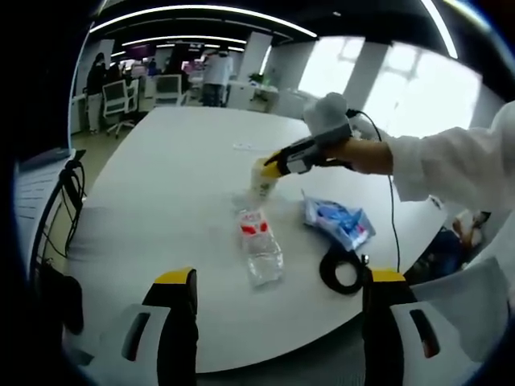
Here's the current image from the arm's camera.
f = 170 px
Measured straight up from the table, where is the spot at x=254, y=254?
35 mm.
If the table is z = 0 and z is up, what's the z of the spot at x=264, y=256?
38 mm.
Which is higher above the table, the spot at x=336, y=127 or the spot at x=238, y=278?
The spot at x=336, y=127.
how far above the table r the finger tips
151 mm.
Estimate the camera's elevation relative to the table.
266 mm.
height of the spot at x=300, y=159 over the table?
154 mm.
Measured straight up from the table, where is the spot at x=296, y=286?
0 mm.
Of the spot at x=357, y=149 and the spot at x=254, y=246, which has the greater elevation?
The spot at x=357, y=149.
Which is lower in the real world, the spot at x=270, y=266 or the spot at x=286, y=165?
The spot at x=270, y=266.
